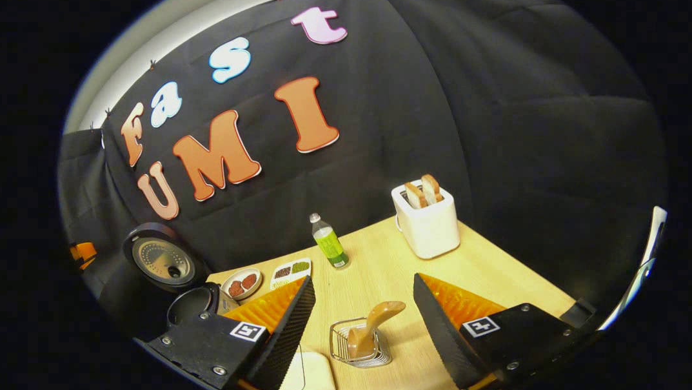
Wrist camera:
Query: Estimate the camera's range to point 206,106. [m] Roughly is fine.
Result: 0.62 m
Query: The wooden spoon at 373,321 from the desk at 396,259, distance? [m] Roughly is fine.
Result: 0.36 m
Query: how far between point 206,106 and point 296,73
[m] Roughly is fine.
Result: 0.40 m
